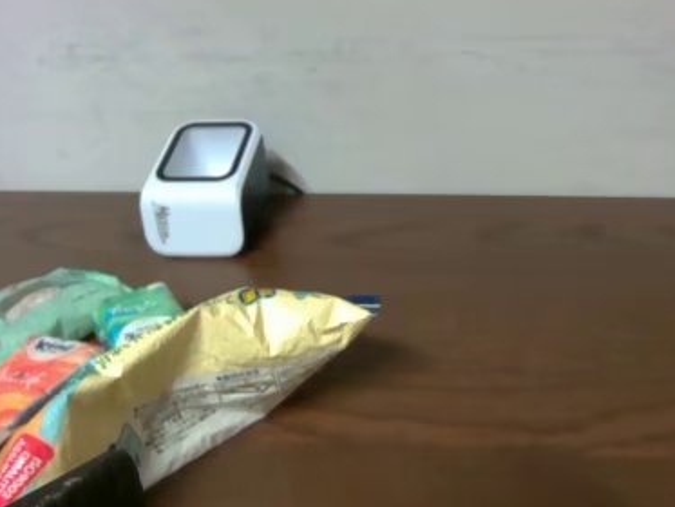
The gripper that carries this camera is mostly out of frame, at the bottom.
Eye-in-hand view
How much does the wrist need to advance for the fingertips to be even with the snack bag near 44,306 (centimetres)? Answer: Roughly 27.7 cm
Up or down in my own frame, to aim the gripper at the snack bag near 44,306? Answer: Down
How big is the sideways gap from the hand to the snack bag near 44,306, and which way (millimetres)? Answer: 260 mm to the left
